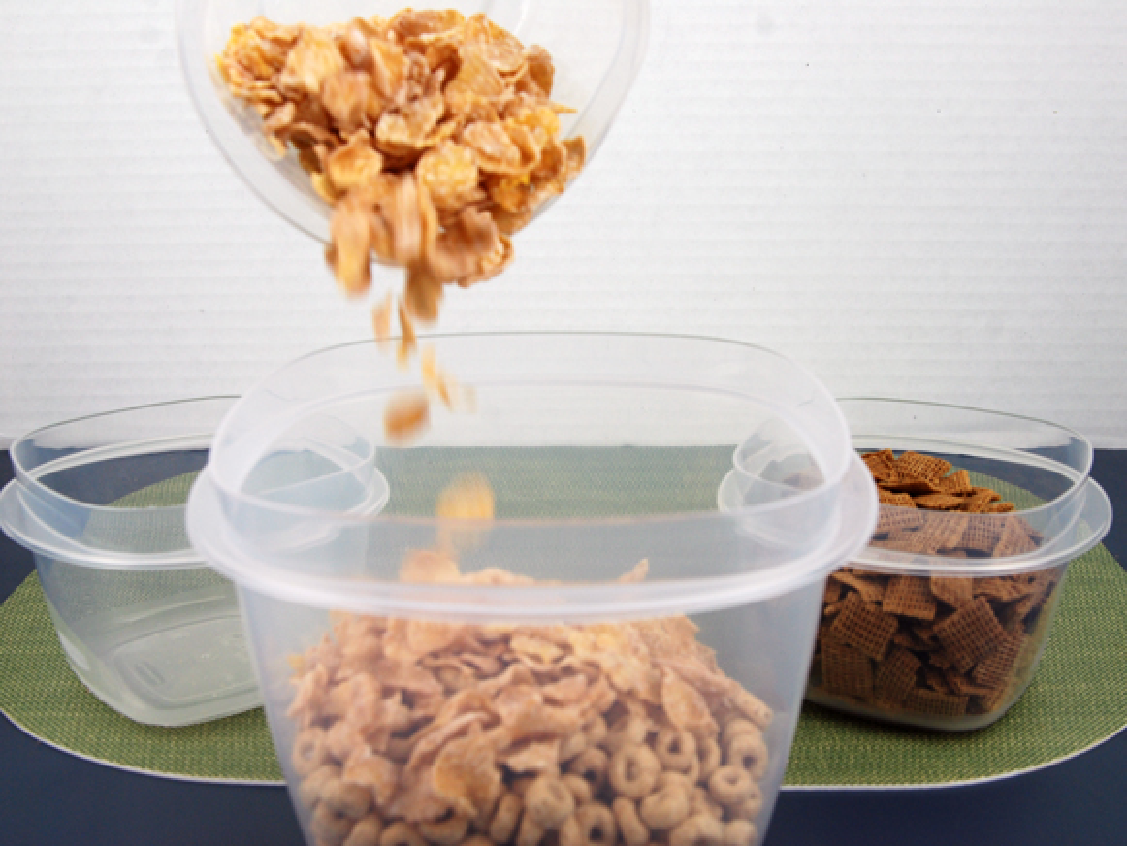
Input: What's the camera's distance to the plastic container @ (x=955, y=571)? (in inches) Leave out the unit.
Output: 24.9
